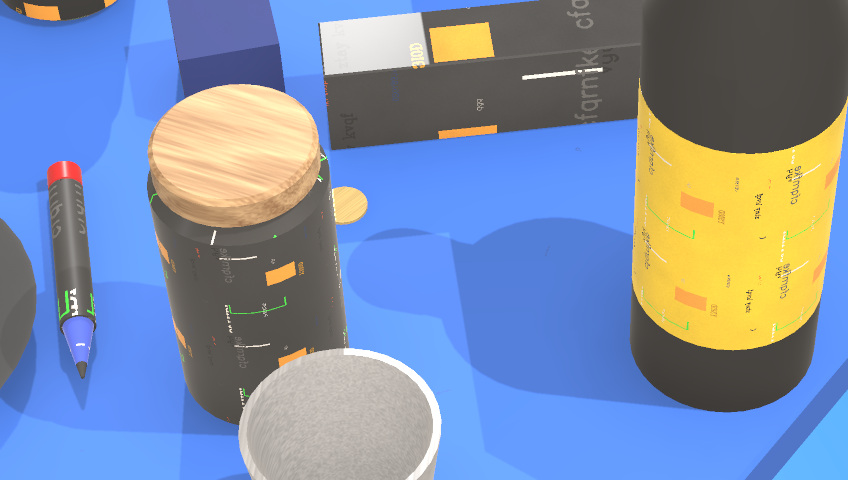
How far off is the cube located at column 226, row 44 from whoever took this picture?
99.1 centimeters
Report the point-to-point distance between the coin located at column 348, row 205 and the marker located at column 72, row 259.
12.3 centimeters
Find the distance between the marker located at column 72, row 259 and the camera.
95.0 centimeters
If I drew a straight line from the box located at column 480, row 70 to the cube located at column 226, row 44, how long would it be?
11.4 centimeters
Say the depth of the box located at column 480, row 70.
97.9 centimeters
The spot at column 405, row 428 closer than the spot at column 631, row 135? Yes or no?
yes
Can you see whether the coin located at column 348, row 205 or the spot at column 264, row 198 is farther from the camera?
the coin located at column 348, row 205
